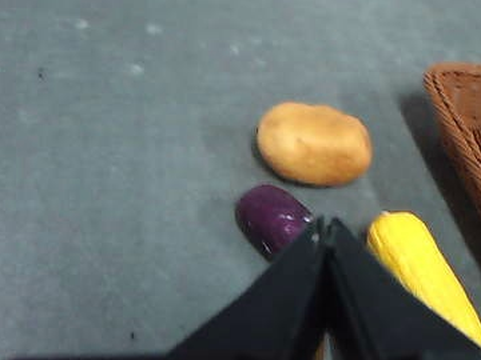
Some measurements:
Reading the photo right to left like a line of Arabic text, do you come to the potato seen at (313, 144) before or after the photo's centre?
before
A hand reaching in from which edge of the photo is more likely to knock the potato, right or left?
right
